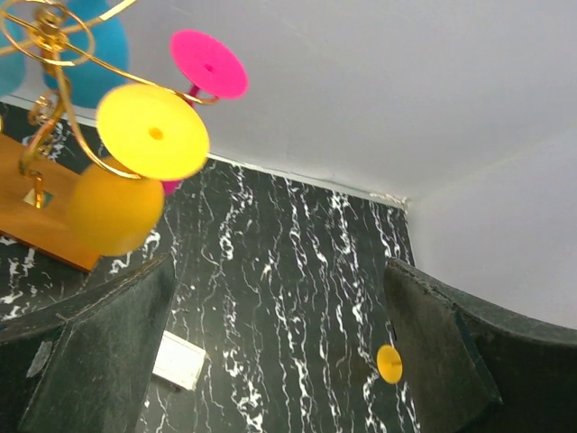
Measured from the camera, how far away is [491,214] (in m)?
0.829

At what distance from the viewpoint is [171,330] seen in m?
0.523

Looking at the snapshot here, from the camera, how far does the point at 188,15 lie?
1.508ft

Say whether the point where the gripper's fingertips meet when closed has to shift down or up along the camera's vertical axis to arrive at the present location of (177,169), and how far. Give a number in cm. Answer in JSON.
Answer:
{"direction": "up", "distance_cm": 5.2}

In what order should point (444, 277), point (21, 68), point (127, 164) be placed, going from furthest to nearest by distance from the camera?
point (444, 277)
point (21, 68)
point (127, 164)

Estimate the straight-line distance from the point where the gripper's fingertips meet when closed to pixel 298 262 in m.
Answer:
0.561

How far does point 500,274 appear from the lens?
781mm

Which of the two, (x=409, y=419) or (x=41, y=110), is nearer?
(x=41, y=110)

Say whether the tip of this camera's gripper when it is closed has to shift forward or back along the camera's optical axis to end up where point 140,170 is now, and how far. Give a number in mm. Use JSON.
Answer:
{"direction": "forward", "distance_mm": 71}

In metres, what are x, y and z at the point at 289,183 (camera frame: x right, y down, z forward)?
(0.017, -0.077, 0.775)

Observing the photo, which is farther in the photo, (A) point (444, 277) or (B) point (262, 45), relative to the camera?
(A) point (444, 277)

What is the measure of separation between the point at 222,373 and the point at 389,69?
0.550 m

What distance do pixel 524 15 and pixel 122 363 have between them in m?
0.649

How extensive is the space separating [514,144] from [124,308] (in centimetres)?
91.5

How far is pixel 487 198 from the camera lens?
0.845m

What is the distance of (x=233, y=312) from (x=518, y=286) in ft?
1.999

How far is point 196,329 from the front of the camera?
54.4cm

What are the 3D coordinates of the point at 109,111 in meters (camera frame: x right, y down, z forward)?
(-0.111, -0.069, 0.225)

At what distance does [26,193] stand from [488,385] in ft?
1.817

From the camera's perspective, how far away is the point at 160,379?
1.597 ft

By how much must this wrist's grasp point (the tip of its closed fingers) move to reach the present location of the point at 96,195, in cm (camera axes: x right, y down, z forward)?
(-15.0, -3.8, 13.9)

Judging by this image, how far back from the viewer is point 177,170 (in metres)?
0.236

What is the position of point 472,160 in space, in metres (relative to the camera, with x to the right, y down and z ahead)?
(0.457, -0.140, 0.840)

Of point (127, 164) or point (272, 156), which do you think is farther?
point (272, 156)

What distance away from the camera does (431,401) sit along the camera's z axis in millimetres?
101

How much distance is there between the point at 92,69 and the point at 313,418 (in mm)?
596

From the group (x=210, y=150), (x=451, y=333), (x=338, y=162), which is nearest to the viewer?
(x=451, y=333)
